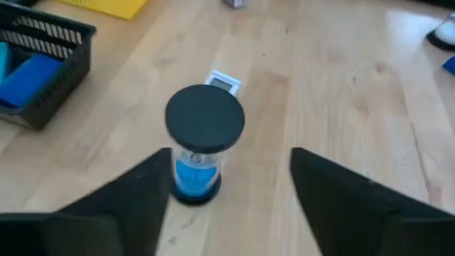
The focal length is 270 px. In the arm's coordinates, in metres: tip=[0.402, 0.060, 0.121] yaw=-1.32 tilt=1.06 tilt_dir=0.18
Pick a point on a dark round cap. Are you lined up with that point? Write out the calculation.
Dark round cap: at (205, 118)
Where the gripper would land if lowered vertically: (200, 240)
Offset right in the picture ≈ -0.008 m
Offset up in the picture ≈ 0.037 m
Picture right, in the arm's axes = (cos(yaw), sin(yaw)) = (cos(-1.32), sin(-1.32)) = (0.248, -0.969)
Picture up, in the arm's axes = (-sin(yaw), cos(yaw)) = (0.969, 0.248)
Move = offset right * picture right + offset up * picture up = -0.008 * (0.248, -0.969) + 0.037 * (0.969, 0.248) = (0.034, 0.017) m
Goal = tip + move = (0.402, 0.060) + (0.034, 0.017) = (0.436, 0.077) m
Length of the move = sqrt(0.034^2 + 0.017^2) = 0.038 m
Lined up (within 0.02 m)? 0.038 >= 0.02, so no
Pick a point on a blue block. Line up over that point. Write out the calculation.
Blue block: at (23, 83)
Where the gripper would land if lowered vertically: (200, 240)
Offset right in the picture ≈ -0.172 m
Offset up in the picture ≈ 0.126 m
Picture right, in the arm's axes = (cos(yaw), sin(yaw)) = (cos(-1.32), sin(-1.32)) = (0.248, -0.969)
Picture up, in the arm's axes = (-sin(yaw), cos(yaw)) = (0.969, 0.248)
Move = offset right * picture right + offset up * picture up = -0.172 * (0.248, -0.969) + 0.126 * (0.969, 0.248) = (0.079, 0.198) m
Goal = tip + move = (0.402, 0.060) + (0.079, 0.198) = (0.481, 0.258) m
Length of the move = sqrt(0.079^2 + 0.198^2) = 0.213 m
Lined up to begin with (within 0.02 m)? 0.213 >= 0.02, so no
